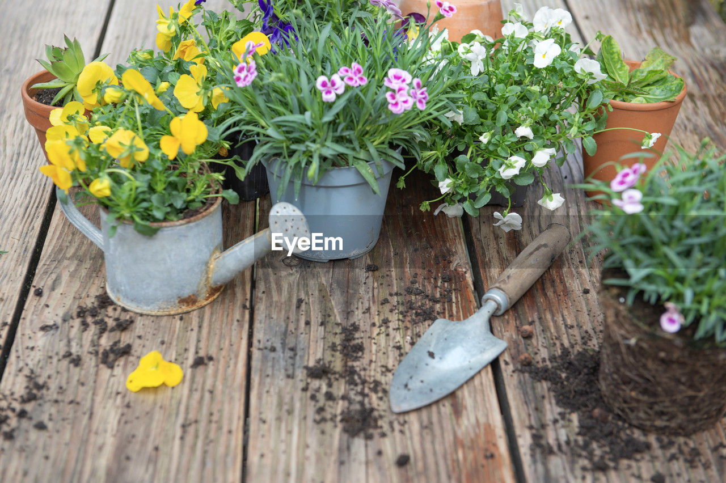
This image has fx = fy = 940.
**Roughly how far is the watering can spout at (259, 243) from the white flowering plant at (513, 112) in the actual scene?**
They're about 0.287 m apart.

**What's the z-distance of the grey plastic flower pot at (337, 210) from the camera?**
0.908 m from the camera.

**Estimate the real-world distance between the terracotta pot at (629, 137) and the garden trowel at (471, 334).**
That's roughly 0.302 m.

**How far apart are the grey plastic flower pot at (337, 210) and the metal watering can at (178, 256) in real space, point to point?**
I get 0.160 m.

